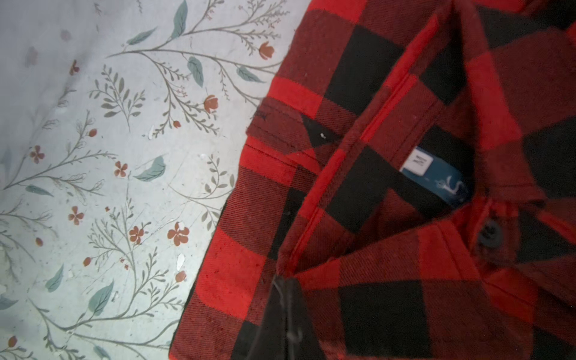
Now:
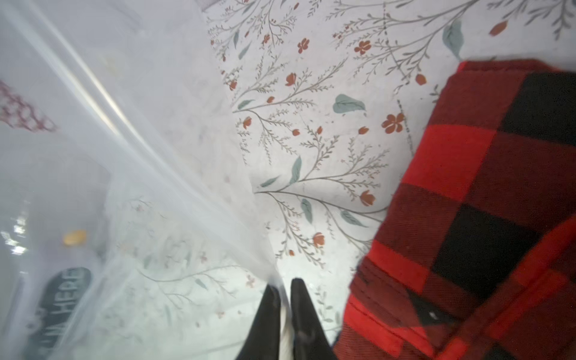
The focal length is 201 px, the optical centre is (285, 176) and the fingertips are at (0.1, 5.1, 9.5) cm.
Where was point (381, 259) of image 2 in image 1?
[280, 91]
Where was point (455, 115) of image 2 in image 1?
out of view
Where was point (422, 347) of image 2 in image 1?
[310, 167]
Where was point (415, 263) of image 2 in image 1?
[311, 91]
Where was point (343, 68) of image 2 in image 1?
out of view
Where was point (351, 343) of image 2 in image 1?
[247, 181]
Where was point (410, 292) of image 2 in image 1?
[305, 117]
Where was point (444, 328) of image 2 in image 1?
[330, 146]
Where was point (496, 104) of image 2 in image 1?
out of view
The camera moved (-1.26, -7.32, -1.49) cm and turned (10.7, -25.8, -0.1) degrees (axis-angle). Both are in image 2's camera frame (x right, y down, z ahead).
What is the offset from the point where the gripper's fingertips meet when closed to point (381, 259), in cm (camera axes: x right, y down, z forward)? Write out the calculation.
Match in image 1: (280, 91)
Lens distortion: small, but non-square pixels can throw off triangulation
Estimated depth ≈ 13.0 cm
Right of the camera ≈ 6.2 cm
Down from the camera ≈ 5.0 cm
From the fingertips = (right, down, depth) - fingertips = (6.2, 5.0, 13.0) - (0.1, 5.1, 9.5) = (6.1, -0.1, 3.5) cm
Is that point where the fingertips would close? no
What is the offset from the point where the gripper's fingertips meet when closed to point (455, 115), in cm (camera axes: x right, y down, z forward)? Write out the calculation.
Match in image 1: out of view, so can't triangulate
Estimated depth ≈ 12.5 cm
Right of the camera ≈ 10.6 cm
Down from the camera ≈ -3.5 cm
From the fingertips = (right, down, depth) - fingertips = (10.6, -3.5, 12.5) - (0.1, 5.1, 9.5) = (10.5, -8.6, 3.0) cm
Is that point where the fingertips would close? no
